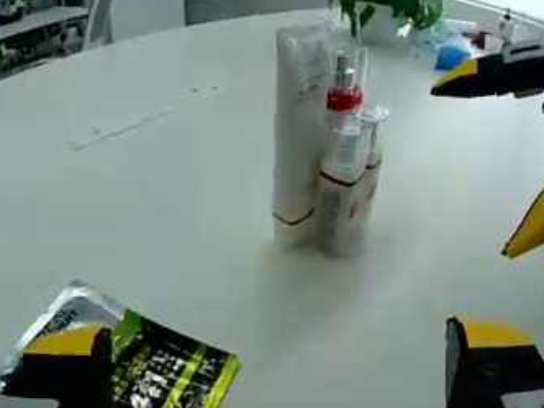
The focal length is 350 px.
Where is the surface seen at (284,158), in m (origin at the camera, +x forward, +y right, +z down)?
(0.248, 0.009, -0.033)

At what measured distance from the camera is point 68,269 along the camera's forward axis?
0.27 meters

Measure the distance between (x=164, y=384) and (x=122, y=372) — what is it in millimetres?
32

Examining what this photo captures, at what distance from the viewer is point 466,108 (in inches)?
22.70

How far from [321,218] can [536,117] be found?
0.65m

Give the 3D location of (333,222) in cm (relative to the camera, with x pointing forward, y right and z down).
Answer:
(27.3, 4.8, 1.5)

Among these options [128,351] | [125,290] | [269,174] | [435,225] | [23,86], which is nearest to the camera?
[128,351]

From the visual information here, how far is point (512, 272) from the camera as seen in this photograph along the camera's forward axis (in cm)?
27.6

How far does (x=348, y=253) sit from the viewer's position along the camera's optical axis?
1.001ft

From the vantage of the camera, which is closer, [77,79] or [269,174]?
[269,174]

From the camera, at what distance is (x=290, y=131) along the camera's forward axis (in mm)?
231

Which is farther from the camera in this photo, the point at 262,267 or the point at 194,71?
the point at 194,71

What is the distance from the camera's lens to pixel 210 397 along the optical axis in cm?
20.1

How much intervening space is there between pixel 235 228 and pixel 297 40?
0.19m

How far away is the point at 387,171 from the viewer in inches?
15.95

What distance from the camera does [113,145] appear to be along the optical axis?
0.44 meters

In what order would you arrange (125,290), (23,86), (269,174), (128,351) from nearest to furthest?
(128,351), (125,290), (269,174), (23,86)

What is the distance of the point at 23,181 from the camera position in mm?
371

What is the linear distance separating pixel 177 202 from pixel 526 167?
1.608 feet

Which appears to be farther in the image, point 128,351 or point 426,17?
point 426,17

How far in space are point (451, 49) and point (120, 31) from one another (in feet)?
8.56

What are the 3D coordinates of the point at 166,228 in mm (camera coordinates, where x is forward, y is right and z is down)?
(324, -101, 25)

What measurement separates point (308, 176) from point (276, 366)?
0.14m
